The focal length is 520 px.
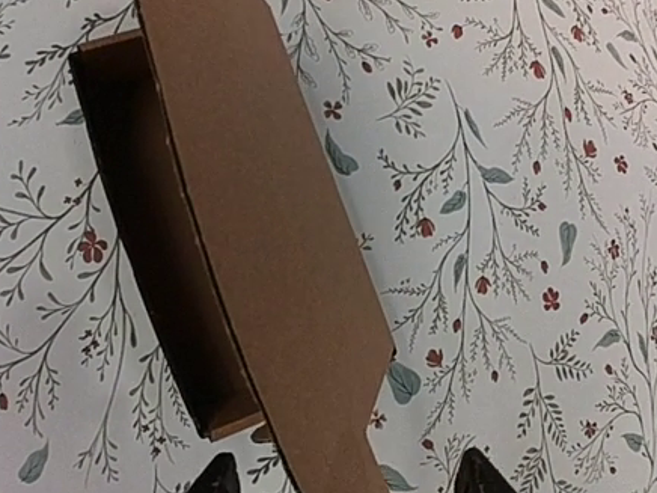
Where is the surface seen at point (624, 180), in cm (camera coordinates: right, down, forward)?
(24.3, -5.1, 37.1)

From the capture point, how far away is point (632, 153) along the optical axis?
1.244ft

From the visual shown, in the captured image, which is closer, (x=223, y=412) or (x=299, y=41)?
(x=223, y=412)

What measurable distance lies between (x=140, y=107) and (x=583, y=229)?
309 mm

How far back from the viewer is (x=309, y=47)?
0.950 ft

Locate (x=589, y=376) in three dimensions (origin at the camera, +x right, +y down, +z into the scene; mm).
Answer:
(189, 97, 335)

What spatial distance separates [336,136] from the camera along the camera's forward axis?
289 mm

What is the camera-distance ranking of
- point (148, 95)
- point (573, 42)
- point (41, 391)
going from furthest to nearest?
point (573, 42), point (148, 95), point (41, 391)

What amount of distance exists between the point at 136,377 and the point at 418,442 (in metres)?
0.162

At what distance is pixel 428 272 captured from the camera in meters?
0.299

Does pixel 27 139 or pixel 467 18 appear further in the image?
pixel 467 18

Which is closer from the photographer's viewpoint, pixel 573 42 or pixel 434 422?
pixel 434 422

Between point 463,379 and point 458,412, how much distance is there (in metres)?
0.021

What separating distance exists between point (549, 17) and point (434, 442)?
0.335 meters

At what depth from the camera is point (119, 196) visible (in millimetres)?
240

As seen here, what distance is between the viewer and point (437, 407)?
29.1 centimetres

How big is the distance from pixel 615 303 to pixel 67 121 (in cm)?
39.0

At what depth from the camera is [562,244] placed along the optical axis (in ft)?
1.108

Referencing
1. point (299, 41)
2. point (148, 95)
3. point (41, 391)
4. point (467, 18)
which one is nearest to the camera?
point (41, 391)

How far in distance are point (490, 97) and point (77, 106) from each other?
10.31 inches

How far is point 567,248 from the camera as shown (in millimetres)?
339

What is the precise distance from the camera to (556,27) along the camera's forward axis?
36.7 centimetres

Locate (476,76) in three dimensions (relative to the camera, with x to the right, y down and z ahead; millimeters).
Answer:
(102, -116, 329)
